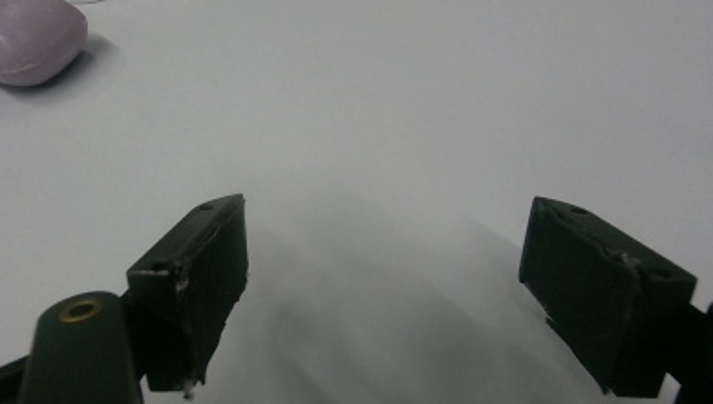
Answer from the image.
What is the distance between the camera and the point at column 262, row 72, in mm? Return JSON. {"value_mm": 193}
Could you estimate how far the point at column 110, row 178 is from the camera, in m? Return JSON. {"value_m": 0.146}
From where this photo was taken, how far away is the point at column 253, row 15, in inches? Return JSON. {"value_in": 8.8}
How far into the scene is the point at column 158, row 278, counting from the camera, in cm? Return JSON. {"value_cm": 6.2}
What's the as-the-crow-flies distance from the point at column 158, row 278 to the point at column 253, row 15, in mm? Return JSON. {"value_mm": 203}
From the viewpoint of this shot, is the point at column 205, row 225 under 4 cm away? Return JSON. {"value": false}
